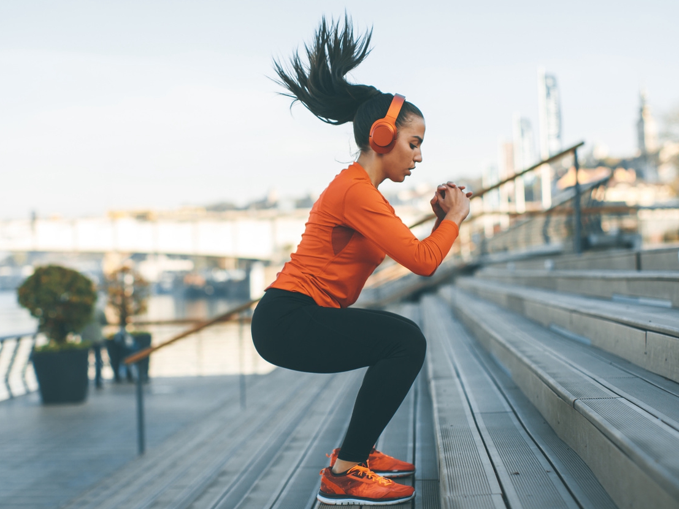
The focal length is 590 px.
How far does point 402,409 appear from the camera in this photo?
3370mm

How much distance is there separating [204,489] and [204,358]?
8.87 m

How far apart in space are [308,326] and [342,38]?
3.32ft

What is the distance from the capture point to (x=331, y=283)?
1942 millimetres

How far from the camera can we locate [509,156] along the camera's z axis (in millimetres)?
41268

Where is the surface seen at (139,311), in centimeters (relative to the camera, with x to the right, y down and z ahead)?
(-344, 97, 998)

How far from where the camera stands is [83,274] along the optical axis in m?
7.33

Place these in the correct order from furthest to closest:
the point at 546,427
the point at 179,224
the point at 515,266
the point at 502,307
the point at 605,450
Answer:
the point at 179,224 → the point at 515,266 → the point at 502,307 → the point at 546,427 → the point at 605,450

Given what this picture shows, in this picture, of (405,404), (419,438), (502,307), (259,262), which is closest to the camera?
(419,438)

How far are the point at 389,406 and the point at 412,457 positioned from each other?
72 cm

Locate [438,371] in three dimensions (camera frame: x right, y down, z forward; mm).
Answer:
(571, 683, 3464)

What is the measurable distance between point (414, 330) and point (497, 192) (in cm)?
2399

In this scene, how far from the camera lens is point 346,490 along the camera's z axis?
2.03 metres

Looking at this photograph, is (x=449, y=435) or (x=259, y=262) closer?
(x=449, y=435)

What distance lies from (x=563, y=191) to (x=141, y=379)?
486 centimetres

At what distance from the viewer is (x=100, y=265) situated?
50208 millimetres

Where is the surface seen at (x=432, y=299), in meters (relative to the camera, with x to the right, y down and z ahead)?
(1.68, 0.82, 10.89)

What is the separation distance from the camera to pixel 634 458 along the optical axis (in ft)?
4.41

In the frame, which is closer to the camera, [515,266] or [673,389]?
[673,389]

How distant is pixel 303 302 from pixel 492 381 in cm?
161

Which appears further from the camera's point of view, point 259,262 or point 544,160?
point 259,262

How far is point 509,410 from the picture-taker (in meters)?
2.51

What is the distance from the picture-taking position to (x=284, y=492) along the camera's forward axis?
8.43ft
